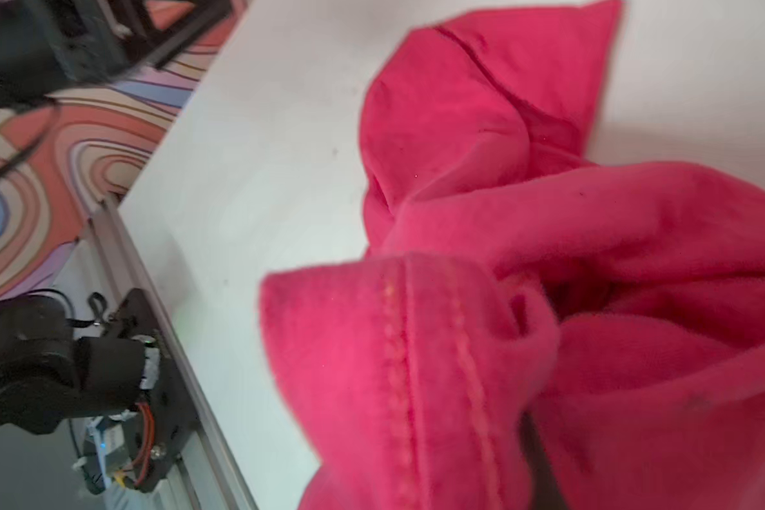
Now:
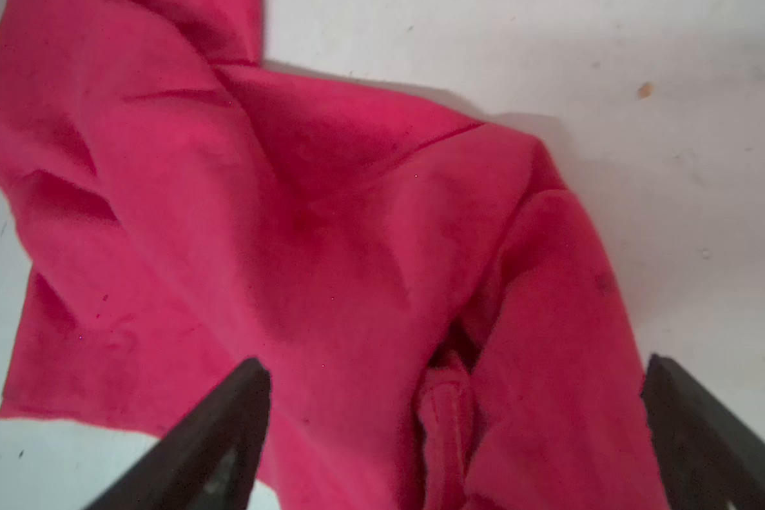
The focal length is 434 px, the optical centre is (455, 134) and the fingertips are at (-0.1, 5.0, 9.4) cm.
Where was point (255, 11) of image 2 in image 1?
[591, 107]
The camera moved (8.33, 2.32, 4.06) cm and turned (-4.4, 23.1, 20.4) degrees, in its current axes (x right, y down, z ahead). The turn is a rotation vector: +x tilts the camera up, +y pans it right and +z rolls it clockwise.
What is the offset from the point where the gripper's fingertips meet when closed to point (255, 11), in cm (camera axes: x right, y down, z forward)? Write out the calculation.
Same point in image 1: (591, 107)
Lens distortion: small
With the camera's turn undone = (591, 107) rotated by (4.4, -23.1, -20.4) degrees = (392, 61)
Disparity in x = 392 - 255 = 137 px
Pixels from centre = 392 - 455 = -63 px
Depth = (focal length × move right - pixels from centre × move ahead) / disparity = (434 × 8.33 - (-63) × 4.06) / 137 = (3615.22 - (-255.78)) / 137 = 3871 / 137 = 28.3 cm
Right of the camera ≈ -13.0 cm
Down from the camera ≈ -7.6 cm
From the fingertips = (right, down, depth) - fingertips = (-13.0, -7.6, 28.3) - (-0.1, 5.0, 9.4) = (-12.9, -12.6, 18.9) cm
Would the fingertips close on that exact spot? no
